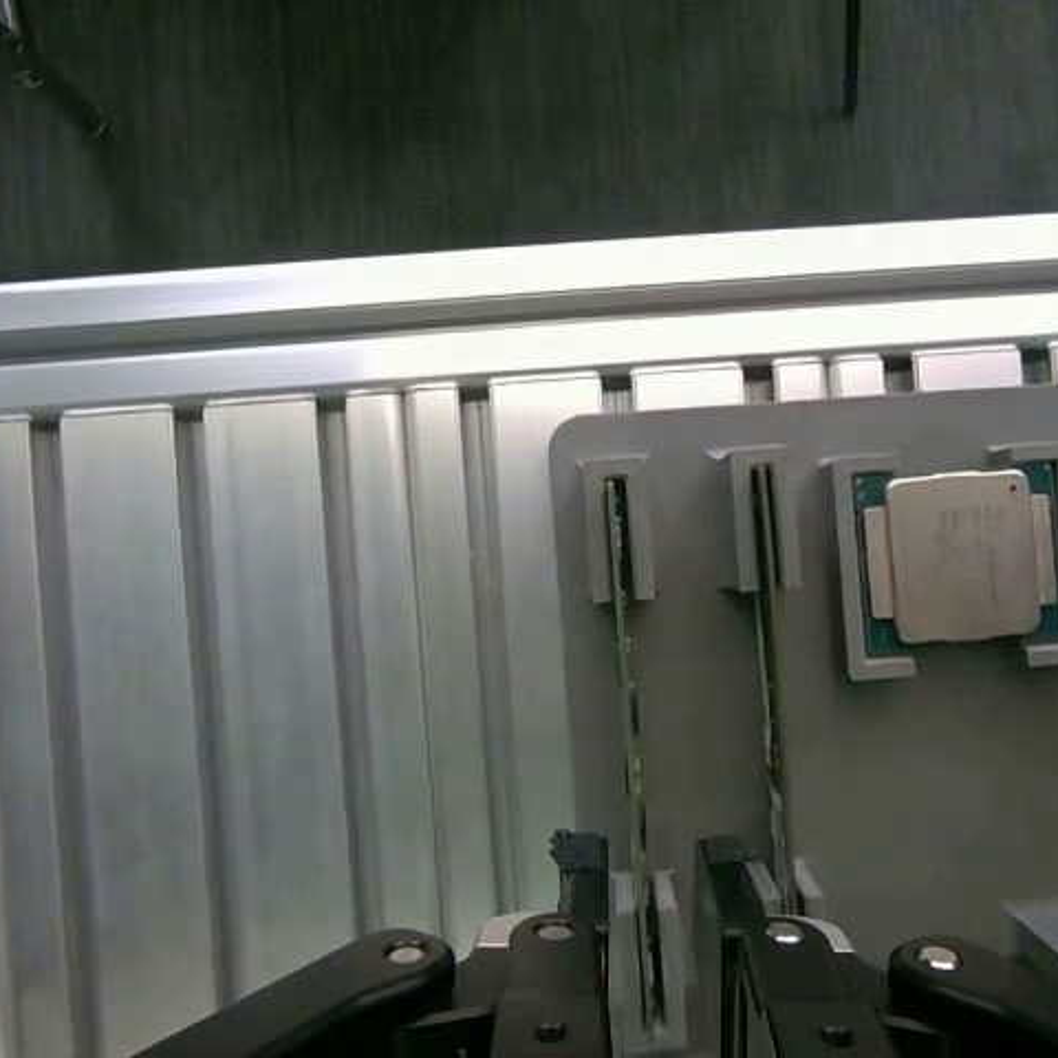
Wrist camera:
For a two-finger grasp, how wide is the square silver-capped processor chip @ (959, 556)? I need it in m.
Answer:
Around 0.039 metres
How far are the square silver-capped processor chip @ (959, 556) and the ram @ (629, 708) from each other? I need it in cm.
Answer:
Around 9.3 centimetres
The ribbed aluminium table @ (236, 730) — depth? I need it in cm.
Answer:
Around 23.7 centimetres
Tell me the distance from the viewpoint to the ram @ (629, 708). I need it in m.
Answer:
Around 0.218 metres
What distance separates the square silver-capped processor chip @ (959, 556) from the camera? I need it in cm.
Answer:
Around 22.2 centimetres
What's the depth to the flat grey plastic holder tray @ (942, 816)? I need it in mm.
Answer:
Around 234 millimetres
